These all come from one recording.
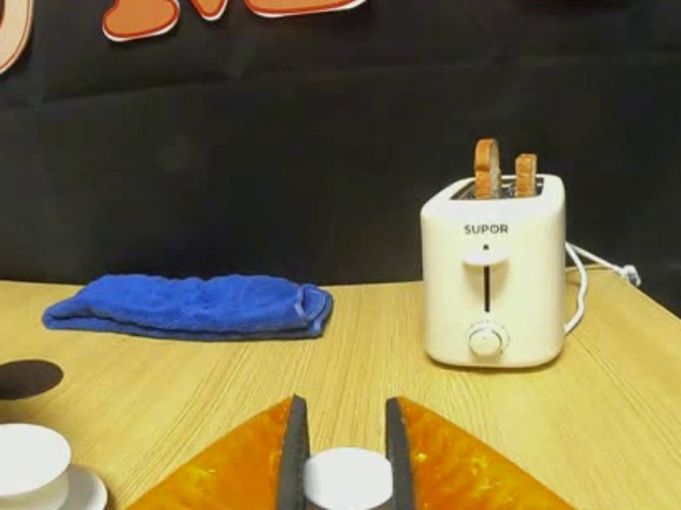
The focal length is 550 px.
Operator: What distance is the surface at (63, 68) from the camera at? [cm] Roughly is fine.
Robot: 65
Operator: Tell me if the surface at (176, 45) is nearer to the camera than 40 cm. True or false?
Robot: False
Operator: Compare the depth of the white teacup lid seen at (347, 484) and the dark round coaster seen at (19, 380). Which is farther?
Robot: dark round coaster
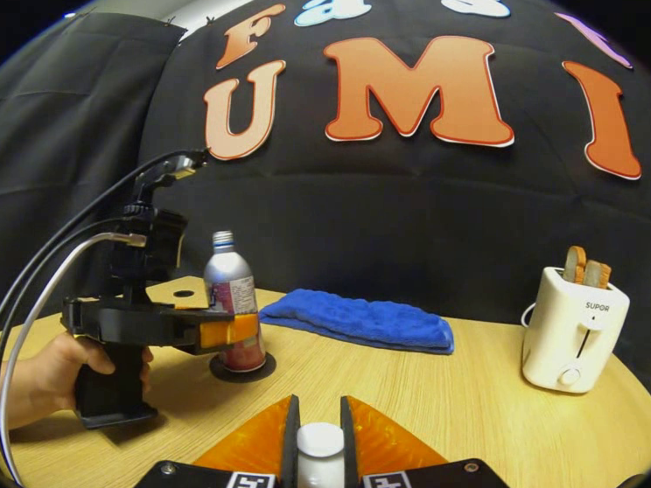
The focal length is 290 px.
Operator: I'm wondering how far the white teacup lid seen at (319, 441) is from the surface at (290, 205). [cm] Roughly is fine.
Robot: 59
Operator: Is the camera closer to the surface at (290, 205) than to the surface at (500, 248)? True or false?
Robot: False
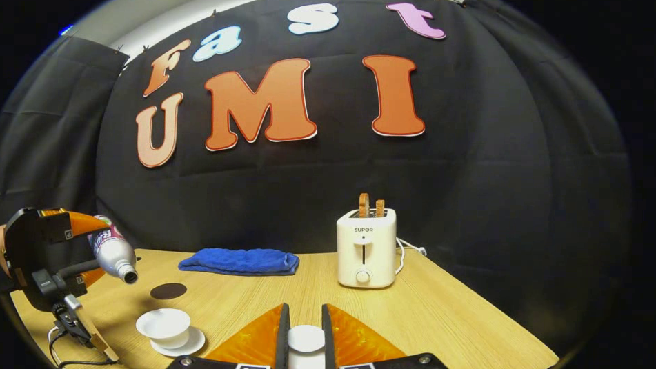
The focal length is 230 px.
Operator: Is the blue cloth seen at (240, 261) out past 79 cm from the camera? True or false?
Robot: False
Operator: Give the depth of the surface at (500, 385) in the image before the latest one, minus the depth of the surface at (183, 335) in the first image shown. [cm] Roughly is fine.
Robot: -31
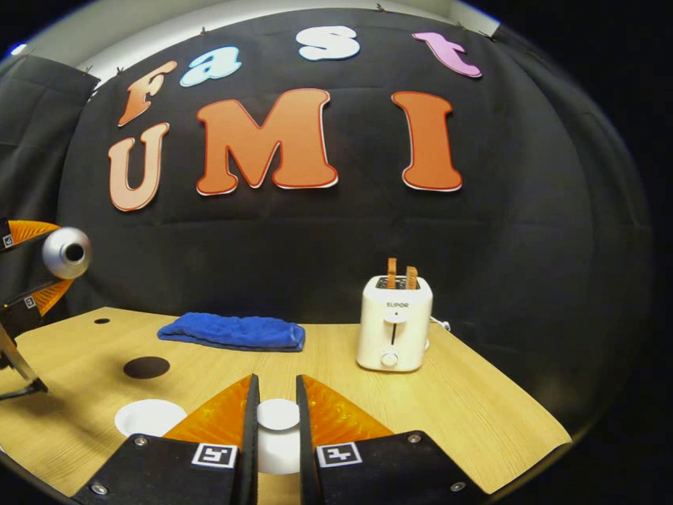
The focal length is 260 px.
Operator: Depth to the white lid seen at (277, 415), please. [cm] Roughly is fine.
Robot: 10
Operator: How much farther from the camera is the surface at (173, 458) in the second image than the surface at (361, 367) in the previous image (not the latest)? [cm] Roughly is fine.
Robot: 10
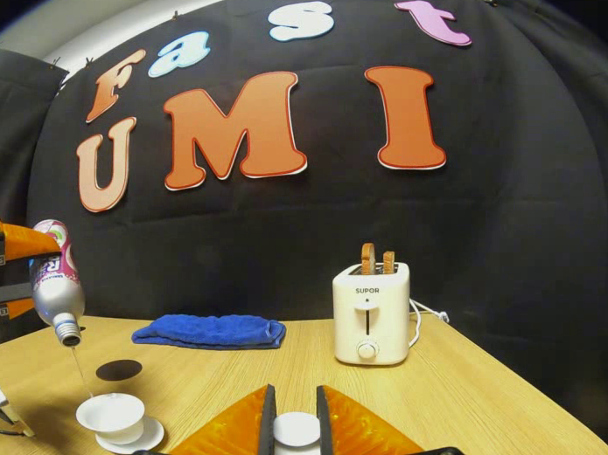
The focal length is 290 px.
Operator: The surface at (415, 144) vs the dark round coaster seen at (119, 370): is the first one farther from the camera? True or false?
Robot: True
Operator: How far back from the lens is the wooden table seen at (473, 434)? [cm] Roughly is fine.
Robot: 17
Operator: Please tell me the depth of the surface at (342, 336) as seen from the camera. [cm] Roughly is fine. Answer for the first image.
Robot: 57
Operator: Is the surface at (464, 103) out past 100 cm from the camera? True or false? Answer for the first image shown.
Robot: False
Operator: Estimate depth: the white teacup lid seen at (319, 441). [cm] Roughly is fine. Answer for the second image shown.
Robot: 10
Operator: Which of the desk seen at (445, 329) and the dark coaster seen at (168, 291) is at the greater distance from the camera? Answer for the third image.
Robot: dark coaster
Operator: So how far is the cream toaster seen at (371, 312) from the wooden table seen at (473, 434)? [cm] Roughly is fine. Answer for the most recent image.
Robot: 25
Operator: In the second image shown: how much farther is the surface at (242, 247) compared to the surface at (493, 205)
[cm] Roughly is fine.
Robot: 28
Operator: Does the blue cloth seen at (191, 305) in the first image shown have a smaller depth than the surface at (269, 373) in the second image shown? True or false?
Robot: False
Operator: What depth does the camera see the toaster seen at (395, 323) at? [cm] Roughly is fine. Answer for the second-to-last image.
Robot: 39
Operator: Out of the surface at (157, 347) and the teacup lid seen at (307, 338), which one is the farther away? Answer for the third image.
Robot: surface at (157, 347)
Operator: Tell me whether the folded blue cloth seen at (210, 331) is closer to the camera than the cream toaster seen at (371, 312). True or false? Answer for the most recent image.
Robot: False
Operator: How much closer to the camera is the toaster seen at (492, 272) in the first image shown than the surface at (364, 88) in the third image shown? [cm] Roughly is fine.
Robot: 19
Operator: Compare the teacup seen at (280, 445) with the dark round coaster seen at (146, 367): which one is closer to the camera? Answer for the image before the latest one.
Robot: teacup
